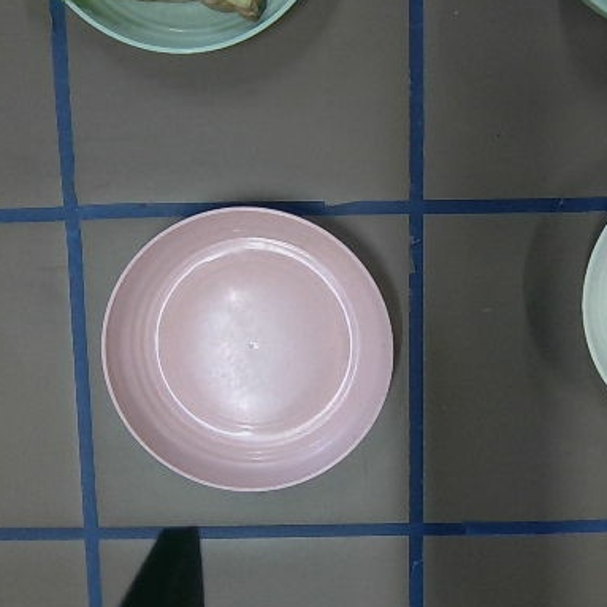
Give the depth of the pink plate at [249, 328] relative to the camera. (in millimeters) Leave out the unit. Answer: 532
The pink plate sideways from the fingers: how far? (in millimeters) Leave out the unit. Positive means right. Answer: -96
